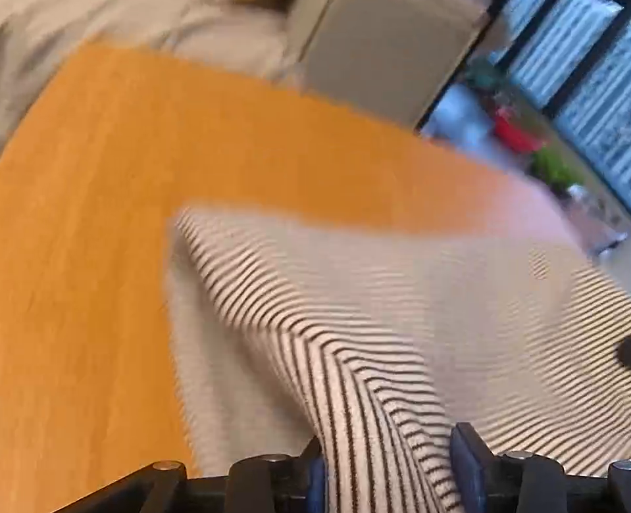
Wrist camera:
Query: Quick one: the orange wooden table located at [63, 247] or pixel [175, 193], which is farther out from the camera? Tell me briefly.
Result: pixel [175, 193]
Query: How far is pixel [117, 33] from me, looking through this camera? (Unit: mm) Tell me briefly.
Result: Its depth is about 583 mm.
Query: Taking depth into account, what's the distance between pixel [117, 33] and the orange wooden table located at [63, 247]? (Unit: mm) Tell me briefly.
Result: Close to 505 mm.
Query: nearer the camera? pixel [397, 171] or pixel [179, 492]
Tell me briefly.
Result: Pixel [179, 492] sits closer.
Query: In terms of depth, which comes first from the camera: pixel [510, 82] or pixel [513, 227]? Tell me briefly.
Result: Should be pixel [513, 227].
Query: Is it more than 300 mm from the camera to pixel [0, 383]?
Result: no
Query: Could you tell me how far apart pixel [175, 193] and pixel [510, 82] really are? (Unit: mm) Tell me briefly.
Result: Roughly 3368 mm.
